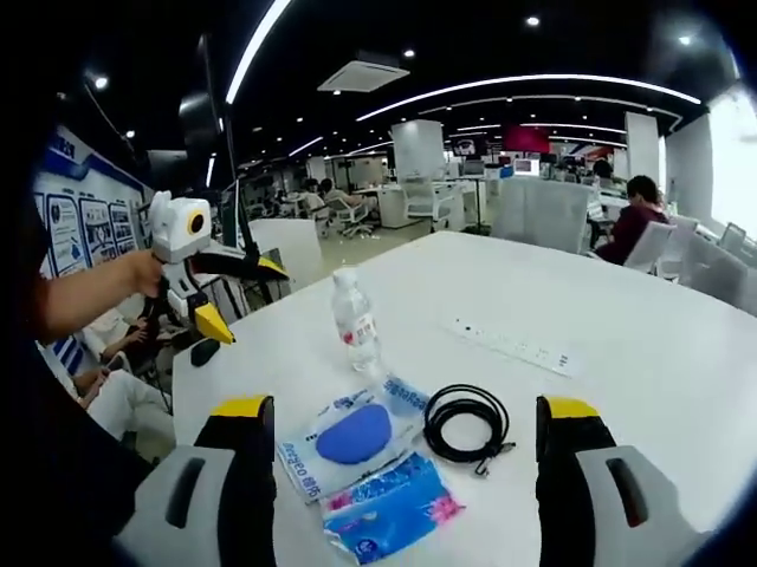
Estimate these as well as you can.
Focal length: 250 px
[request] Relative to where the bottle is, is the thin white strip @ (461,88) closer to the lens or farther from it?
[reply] Farther
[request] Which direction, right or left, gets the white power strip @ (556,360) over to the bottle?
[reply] Left
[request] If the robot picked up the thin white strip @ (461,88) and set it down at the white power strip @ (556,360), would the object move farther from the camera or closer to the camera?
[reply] Closer
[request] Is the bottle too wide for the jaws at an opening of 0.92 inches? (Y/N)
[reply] Y
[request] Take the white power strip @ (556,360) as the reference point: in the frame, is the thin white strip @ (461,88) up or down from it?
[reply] Up
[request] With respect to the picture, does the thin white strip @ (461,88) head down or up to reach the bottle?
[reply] Down
